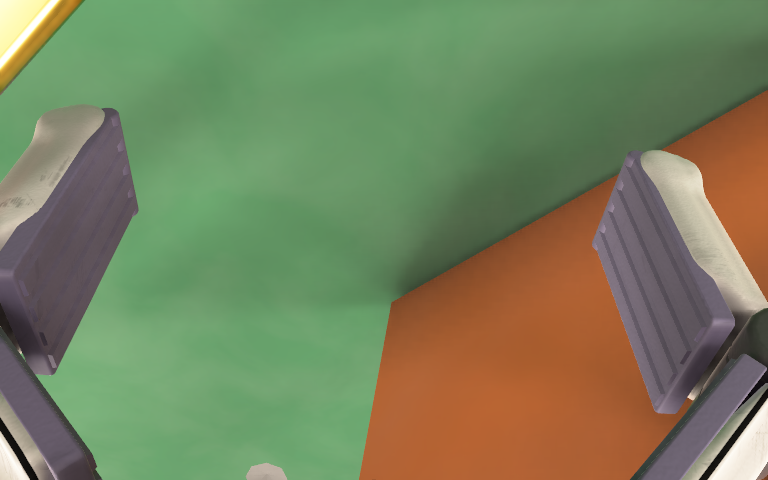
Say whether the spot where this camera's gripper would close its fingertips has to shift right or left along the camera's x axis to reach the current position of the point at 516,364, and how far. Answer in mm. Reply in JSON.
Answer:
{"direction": "right", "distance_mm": 36}

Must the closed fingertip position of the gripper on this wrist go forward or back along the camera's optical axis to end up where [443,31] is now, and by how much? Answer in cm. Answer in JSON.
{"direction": "forward", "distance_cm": 4.4}

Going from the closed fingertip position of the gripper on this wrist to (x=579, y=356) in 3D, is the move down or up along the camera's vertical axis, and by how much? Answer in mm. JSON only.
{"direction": "down", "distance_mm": 40}

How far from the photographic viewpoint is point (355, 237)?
0.754 feet

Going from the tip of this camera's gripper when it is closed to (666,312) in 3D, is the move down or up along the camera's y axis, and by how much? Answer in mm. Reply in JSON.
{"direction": "down", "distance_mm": 24}

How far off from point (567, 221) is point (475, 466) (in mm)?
84

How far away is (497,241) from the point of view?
230mm

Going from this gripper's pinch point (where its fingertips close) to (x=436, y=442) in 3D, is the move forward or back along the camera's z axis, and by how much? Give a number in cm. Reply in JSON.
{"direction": "forward", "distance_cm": 3.7}

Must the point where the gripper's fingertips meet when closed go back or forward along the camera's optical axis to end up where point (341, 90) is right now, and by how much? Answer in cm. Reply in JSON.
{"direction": "forward", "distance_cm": 5.6}

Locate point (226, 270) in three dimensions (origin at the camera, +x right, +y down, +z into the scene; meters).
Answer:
(-0.057, 0.011, 0.241)

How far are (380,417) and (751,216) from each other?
112 millimetres

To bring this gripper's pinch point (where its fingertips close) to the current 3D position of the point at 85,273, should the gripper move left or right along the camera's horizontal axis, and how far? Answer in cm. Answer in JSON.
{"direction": "left", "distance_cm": 4.9}

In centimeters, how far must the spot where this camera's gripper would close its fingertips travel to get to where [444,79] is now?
6.5

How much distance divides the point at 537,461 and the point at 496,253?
8.6 cm

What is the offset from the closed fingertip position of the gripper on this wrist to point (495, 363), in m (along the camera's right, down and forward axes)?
(0.032, 0.046, 0.044)

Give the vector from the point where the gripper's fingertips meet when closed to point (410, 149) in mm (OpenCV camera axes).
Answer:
(10, -15, 69)

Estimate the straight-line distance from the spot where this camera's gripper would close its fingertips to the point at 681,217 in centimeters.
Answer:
5.8

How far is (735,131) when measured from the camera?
182 mm

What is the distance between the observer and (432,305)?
0.224 m

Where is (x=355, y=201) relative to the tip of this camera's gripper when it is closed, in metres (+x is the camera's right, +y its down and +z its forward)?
(-0.007, 0.000, 0.083)
